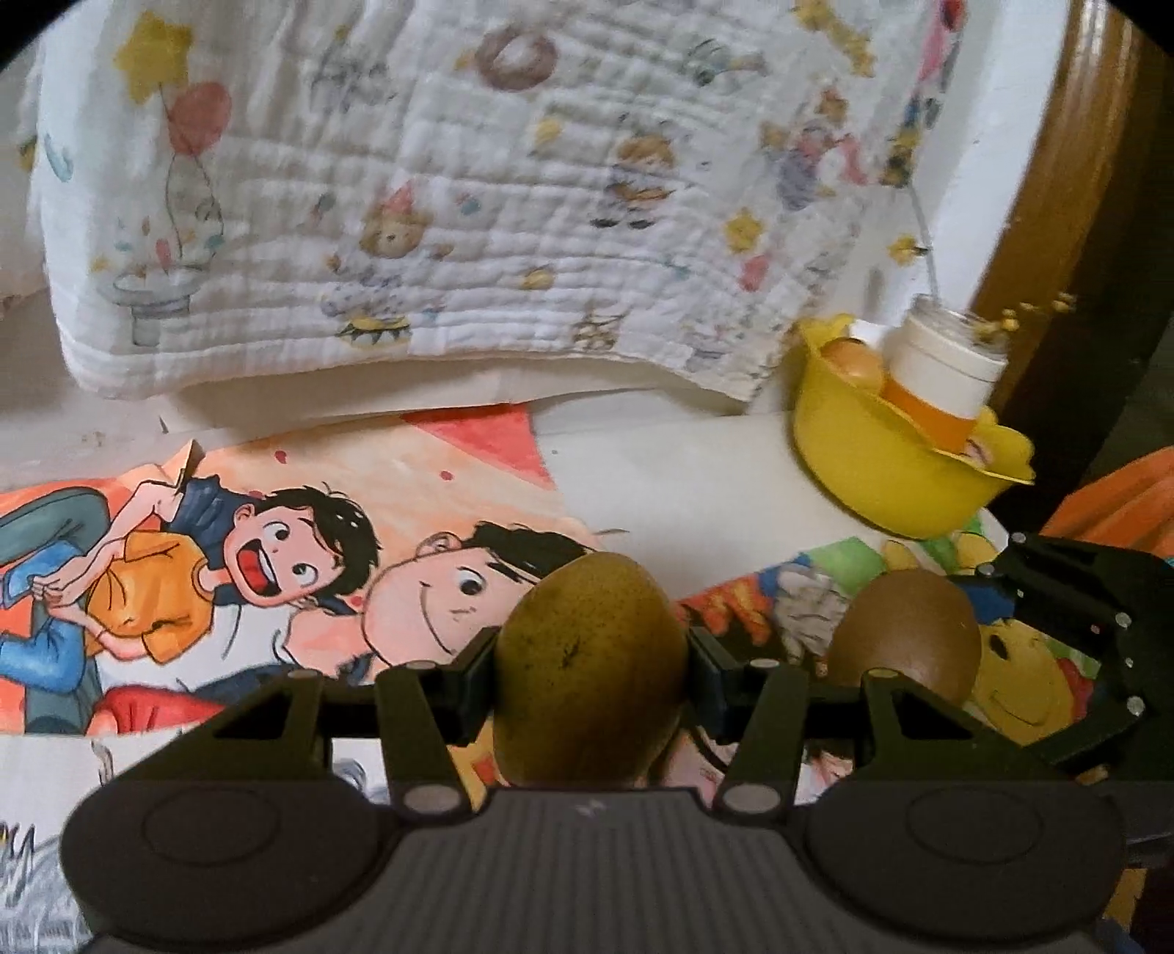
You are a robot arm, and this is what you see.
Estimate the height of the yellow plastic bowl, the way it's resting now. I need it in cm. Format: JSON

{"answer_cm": 9.3}

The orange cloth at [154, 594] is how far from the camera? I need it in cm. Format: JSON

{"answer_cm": 18.5}

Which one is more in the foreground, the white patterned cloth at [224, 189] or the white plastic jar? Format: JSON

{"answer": "white patterned cloth"}

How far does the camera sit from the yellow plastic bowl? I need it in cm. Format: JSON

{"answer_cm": 32.4}

